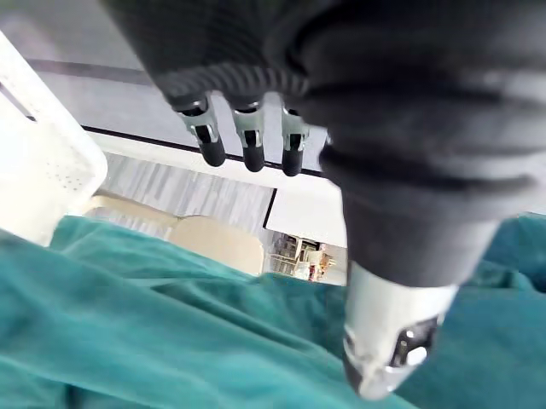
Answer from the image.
Q: I wonder if pixel <395, 289> is further away from the camera than pixel <215, 160>.
A: no
Q: I wonder if pixel <163, 88> is further away from the camera than pixel <368, 293>.
A: yes
Q: 4 cm: is pixel <225, 81> farther than that from the camera?
A: yes
Q: Estimate how far from the lens pixel <177, 22> is. Tell me briefly.
A: Measured from the camera, pixel <177, 22> is 6.1 cm away.
Q: From where this photo was taken, how far away is pixel <370, 220>? Tell me briefly.
A: The camera's distance to pixel <370, 220> comes out to 5.9 cm.
